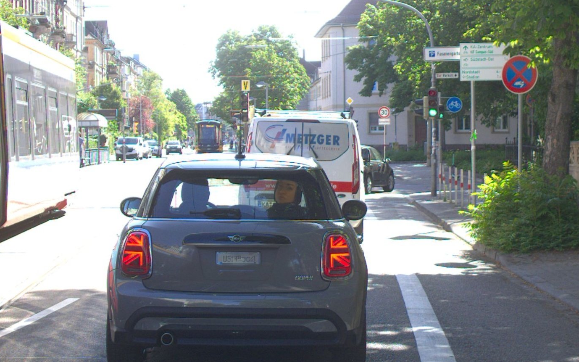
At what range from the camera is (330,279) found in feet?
28.2

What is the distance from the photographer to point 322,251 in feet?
29.3

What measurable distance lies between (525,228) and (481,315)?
7065mm

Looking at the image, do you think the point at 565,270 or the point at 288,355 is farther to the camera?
the point at 565,270

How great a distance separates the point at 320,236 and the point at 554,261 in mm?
10819

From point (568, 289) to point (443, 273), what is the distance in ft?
7.26

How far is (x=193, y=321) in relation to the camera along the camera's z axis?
28.8 ft

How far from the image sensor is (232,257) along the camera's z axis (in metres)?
8.98

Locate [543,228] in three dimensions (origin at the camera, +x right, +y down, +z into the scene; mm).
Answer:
(3538, 659, 20114)

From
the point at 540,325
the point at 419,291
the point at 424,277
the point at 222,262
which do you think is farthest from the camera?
the point at 424,277

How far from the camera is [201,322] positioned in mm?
8891

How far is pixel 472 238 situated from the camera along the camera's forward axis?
25.1 m

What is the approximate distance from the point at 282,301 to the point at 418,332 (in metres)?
3.33

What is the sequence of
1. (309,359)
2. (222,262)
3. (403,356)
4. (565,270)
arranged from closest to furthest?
(222,262) → (309,359) → (403,356) → (565,270)

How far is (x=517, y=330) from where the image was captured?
12.4m

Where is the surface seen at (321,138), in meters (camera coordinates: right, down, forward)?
(0.48, -0.64, 21.55)

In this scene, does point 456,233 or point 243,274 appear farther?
point 456,233

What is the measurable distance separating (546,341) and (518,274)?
261 inches

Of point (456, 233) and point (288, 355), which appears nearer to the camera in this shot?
point (288, 355)

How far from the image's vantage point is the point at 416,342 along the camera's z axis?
1134cm

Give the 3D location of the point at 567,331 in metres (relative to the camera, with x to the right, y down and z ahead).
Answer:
(2.37, 1.28, 12.29)

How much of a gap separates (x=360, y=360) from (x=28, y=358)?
8.15 feet

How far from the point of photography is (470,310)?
1379 centimetres
